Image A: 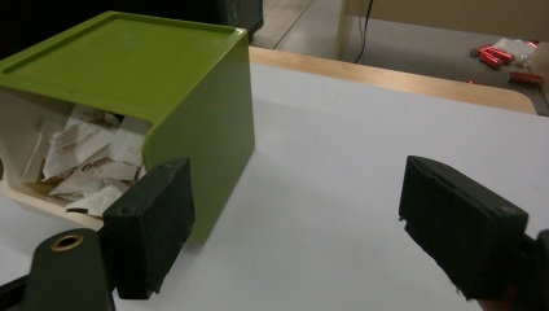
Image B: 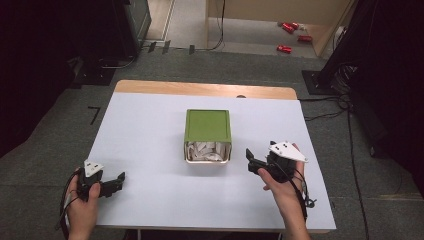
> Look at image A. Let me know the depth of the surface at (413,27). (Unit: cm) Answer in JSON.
{"estimate_cm": 210.5}
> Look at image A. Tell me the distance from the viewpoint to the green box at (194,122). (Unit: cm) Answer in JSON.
{"estimate_cm": 17.0}
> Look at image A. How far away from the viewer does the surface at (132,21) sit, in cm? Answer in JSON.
{"estimate_cm": 23.7}
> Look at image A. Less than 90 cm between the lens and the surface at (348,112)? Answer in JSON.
{"estimate": true}
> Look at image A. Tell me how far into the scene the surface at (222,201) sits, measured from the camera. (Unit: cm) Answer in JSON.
{"estimate_cm": 24.4}
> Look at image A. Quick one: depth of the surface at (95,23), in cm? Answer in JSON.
{"estimate_cm": 22.6}
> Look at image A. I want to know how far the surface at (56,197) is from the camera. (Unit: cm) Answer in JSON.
{"estimate_cm": 21.0}
